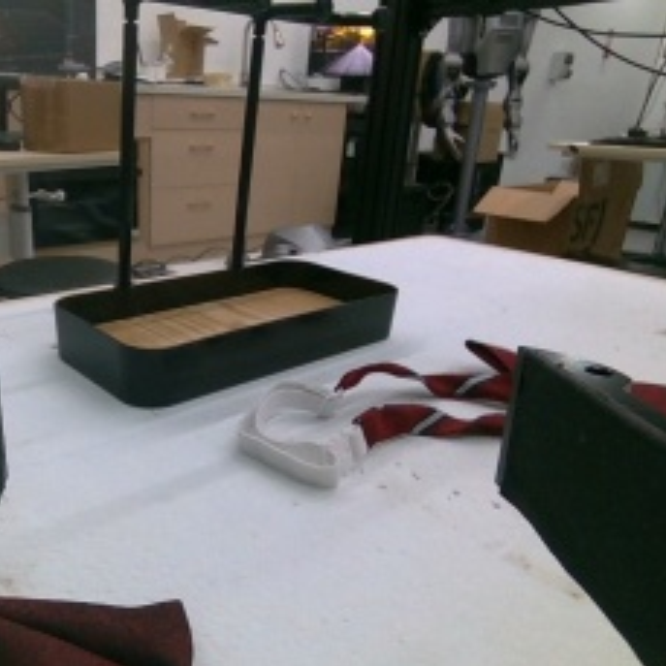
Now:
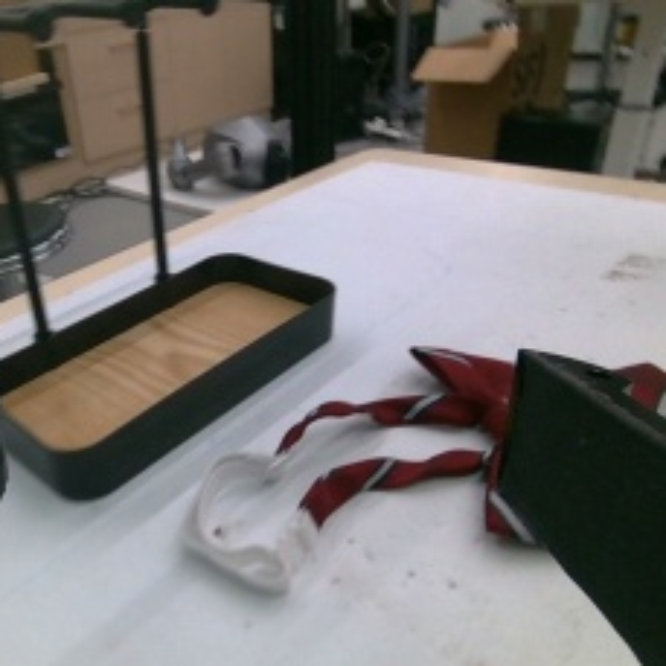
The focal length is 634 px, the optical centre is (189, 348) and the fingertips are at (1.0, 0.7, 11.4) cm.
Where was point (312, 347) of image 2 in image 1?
[370, 340]
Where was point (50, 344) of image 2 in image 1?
[127, 295]
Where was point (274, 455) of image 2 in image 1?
[332, 390]
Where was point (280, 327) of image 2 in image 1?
[341, 307]
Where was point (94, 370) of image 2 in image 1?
[163, 323]
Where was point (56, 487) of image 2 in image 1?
[119, 395]
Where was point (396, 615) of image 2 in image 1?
[440, 516]
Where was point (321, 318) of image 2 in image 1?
[381, 315]
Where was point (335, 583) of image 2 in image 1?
[382, 488]
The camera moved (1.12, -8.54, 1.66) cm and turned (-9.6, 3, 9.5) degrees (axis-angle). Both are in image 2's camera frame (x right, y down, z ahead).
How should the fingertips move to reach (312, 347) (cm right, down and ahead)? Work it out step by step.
Same point in image 1: (370, 340)
Lens distortion: small
Without the rotation = (370, 340) rotated by (9.6, -3, -9.5) degrees = (325, 206)
Shift in y = 206 - 347 = -141 px
Pixels from centre = 206 - 348 = -142 px
Depth = (focal length * move down - pixels from centre * move ahead) / shift = (634 * (-8.54) - (-142) * 1.66) / (-141) = (-5414.36 - (-235.72)) / (-141) = -5178.64 / (-141) = 36.7 cm
Right of the camera = (x - centre x) * depth / focal length = (312 - 189) * 36.7 / 634 = 7.1 cm
Down from the camera = (y - centre y) * depth / focal length = (347 - 348) * 36.7 / 634 = -0.1 cm
Offset = (right, down, depth) - fingertips = (7.1, -0.1, 36.7) - (1.0, 0.7, 11.4) = (6.1, -0.8, 25.3) cm
Would the fingertips close on that exact spot? no
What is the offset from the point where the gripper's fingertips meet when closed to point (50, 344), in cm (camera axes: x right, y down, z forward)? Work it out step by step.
Same point in image 1: (127, 295)
Lens distortion: small
Without the rotation = (127, 295) rotated by (9.6, -3, -9.5) degrees = (74, 200)
Shift in y = 200 - 344 = -144 px
Pixels from centre = 200 - 348 = -148 px
Depth = (focal length * move down - pixels from centre * move ahead) / shift = (634 * (-8.54) - (-148) * 1.66) / (-144) = (-5414.36 - (-245.68)) / (-144) = -5168.68 / (-144) = 35.9 cm
Right of the camera = (x - centre x) * depth / focal length = (50 - 189) * 35.9 / 634 = -7.9 cm
Down from the camera = (y - centre y) * depth / focal length = (344 - 348) * 35.9 / 634 = -0.2 cm
Offset = (right, down, depth) - fingertips = (-7.9, -0.2, 35.9) - (1.0, 0.7, 11.4) = (-8.9, -0.9, 24.5) cm
Would the fingertips close on that exact spot? no
